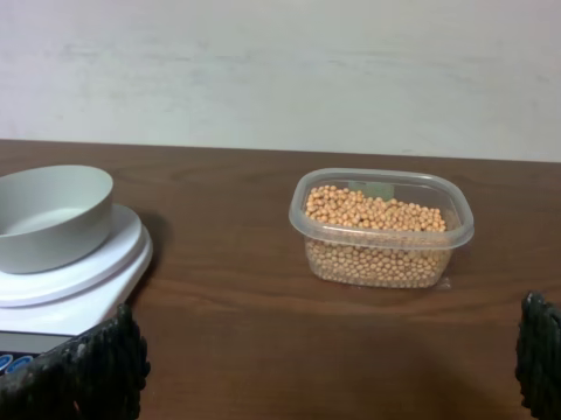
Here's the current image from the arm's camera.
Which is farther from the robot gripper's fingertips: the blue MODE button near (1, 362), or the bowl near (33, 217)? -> the bowl
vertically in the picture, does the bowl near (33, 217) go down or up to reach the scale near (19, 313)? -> down
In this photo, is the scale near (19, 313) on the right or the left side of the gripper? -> left
